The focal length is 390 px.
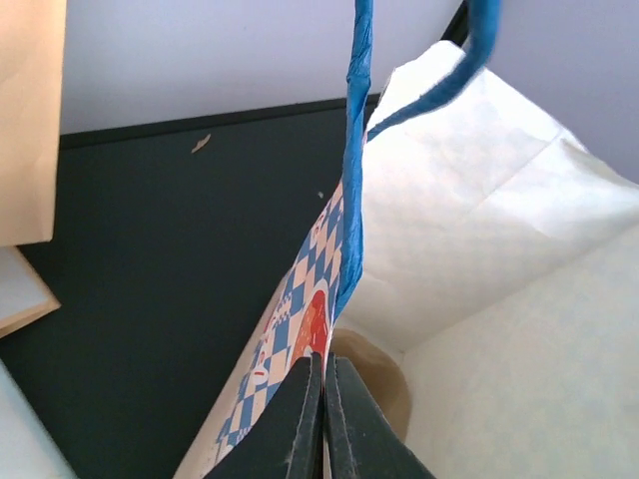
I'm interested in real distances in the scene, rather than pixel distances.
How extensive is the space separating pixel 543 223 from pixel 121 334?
34.4cm

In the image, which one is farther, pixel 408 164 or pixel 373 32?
pixel 373 32

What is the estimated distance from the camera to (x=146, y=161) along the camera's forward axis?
45.1 cm

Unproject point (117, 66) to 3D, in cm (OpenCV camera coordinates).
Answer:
(-22.2, -19.2, 42.4)

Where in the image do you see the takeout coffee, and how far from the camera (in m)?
(384, 374), 0.355 m

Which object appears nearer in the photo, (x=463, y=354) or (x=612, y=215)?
(x=612, y=215)

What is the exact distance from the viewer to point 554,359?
22.0 centimetres

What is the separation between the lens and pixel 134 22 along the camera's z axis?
396 millimetres

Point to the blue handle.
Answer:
(351,180)

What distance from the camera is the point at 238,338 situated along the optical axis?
37.4 cm

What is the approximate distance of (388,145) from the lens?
23.9 centimetres

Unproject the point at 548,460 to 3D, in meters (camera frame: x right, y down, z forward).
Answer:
(0.117, 0.112, 0.198)

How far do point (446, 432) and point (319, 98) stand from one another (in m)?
0.538

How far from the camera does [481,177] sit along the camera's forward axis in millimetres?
243

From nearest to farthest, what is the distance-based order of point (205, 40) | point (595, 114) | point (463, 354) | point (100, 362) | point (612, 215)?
1. point (612, 215)
2. point (463, 354)
3. point (100, 362)
4. point (205, 40)
5. point (595, 114)

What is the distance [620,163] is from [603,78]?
11.8cm

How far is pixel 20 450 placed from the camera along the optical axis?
0.856 feet

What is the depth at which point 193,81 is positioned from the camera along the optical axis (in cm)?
49.0

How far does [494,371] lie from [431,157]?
5.84 inches
